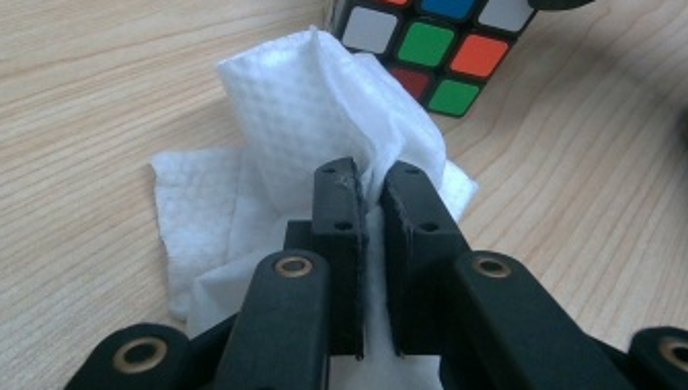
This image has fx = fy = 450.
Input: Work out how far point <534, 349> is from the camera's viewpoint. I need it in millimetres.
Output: 53 millimetres
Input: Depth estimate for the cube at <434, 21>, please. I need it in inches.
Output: 5.0 inches
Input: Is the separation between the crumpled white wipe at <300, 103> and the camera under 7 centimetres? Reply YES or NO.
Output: NO
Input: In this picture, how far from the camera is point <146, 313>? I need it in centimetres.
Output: 10.2 centimetres
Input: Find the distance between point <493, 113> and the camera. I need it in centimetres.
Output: 17.9 centimetres
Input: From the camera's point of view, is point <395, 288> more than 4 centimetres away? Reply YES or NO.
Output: YES
